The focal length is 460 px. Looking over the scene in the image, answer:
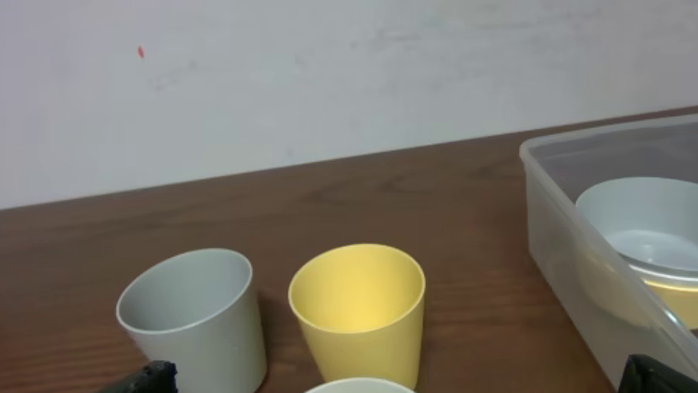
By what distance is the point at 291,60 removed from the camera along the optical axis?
1.775 ft

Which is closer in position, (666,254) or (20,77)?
(666,254)

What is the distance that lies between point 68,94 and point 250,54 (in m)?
0.210

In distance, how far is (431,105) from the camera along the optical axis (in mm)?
572

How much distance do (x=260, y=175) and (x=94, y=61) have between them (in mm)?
216

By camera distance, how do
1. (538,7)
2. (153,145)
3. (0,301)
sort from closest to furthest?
(0,301) → (538,7) → (153,145)

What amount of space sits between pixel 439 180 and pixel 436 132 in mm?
95

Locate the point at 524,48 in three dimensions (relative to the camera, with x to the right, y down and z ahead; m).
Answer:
(0.210, -0.177, 0.542)

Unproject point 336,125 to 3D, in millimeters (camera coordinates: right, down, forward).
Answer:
(-13, -87, 580)

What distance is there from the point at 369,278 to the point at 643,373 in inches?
8.89

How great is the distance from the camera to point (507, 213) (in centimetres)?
44.2

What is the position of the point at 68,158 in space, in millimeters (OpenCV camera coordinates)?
(-338, -46, 589)

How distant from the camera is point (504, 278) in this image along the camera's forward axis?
0.363 meters

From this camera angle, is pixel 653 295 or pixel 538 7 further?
pixel 538 7

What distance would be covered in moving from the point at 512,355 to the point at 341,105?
36.7 cm

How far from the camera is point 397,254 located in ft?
0.891

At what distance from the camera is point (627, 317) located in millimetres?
226

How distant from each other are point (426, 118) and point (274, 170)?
204 mm

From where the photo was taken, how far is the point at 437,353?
307 mm

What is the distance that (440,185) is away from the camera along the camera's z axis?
51.0 cm

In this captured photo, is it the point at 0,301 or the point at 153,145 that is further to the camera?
the point at 153,145

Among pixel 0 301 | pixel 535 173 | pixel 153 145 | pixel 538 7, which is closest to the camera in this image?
pixel 535 173

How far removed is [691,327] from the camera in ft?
0.905
